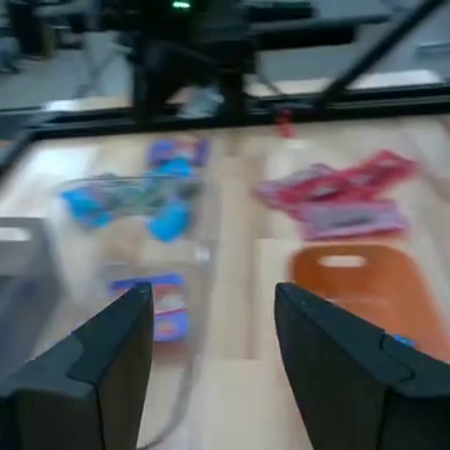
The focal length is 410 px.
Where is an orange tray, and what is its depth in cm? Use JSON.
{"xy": [363, 275], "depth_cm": 36.1}
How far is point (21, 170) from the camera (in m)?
0.670
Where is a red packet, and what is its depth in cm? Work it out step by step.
Pixel: (331, 220)
Edge pixels: (300, 222), (403, 217)
Apparent size = sqrt((403 - 300)^2 + (222 - 217)^2) = 103 px
Actual size ≈ 11.1 cm
Distance from the camera = focal length * actual size / apparent size = 410 * 11.1 / 103 = 44.2 cm
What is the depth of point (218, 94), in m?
0.665
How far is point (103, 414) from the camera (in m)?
0.061
